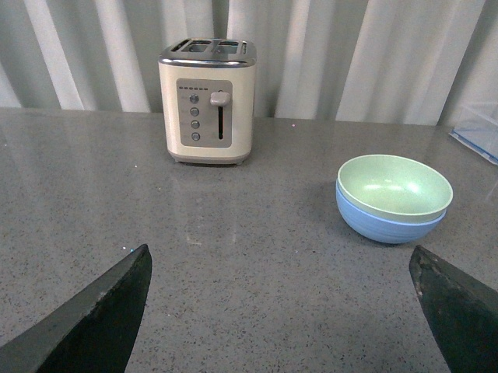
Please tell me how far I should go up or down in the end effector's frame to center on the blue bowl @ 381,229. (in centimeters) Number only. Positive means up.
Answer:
-14.8
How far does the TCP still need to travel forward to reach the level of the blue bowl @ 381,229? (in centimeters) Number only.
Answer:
21.0
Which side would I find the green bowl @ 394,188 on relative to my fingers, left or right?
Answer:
right
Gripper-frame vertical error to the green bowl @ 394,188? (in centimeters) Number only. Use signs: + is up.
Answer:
-15.1
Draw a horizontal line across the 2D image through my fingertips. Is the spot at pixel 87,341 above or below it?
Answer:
below
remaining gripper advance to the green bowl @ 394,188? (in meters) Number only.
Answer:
0.312
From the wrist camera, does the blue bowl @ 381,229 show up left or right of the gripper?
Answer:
right
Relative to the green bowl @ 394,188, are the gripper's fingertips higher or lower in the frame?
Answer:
lower
